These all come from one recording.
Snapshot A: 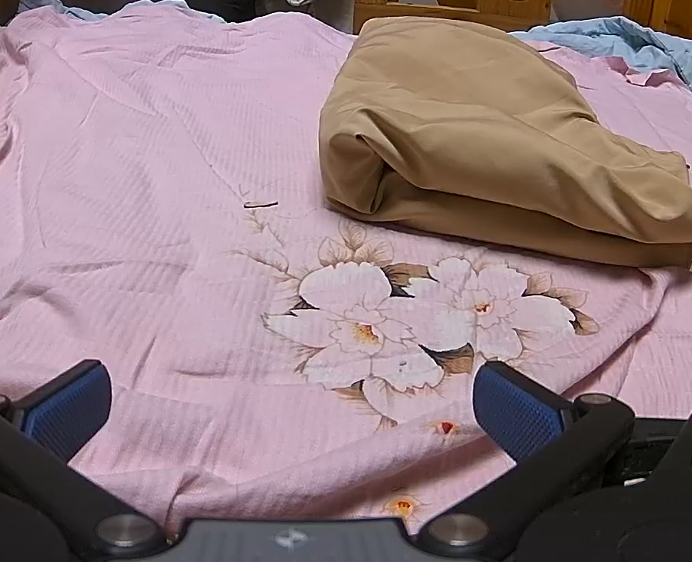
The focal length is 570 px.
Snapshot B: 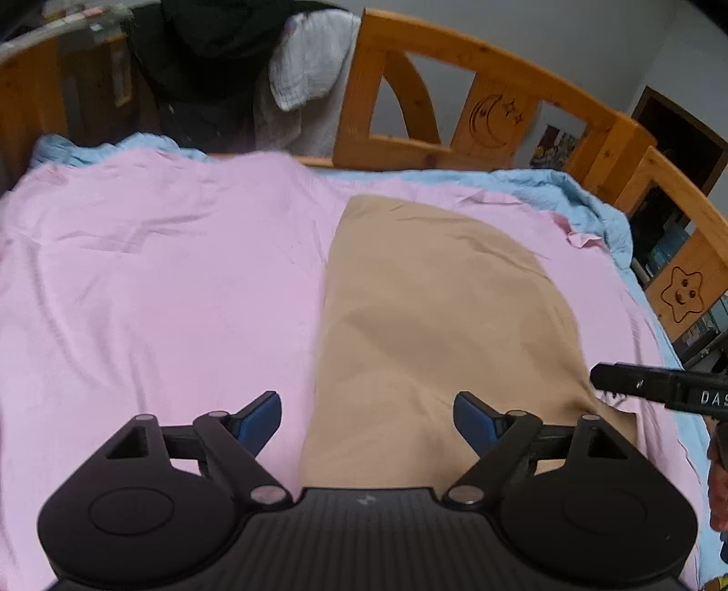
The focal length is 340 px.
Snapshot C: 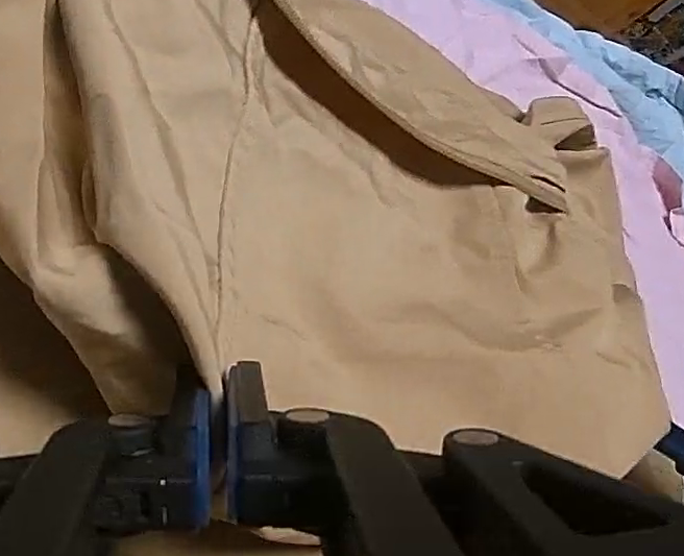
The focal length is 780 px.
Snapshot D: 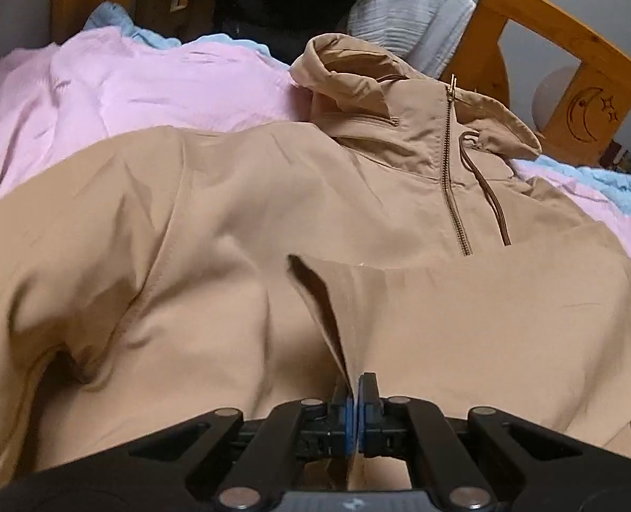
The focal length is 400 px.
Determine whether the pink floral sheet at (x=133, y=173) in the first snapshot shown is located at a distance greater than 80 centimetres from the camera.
No
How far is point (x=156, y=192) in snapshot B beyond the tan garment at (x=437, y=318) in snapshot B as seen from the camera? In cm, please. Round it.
8
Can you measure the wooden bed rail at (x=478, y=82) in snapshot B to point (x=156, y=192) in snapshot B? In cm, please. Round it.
48
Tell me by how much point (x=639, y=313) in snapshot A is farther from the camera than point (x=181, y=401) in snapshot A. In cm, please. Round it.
7
